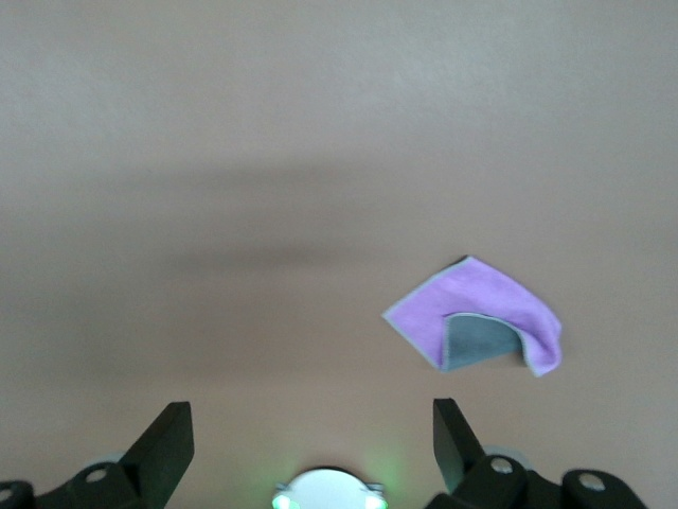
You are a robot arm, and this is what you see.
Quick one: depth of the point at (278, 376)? ~650mm
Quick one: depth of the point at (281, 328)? ~620mm
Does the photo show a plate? no
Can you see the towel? yes
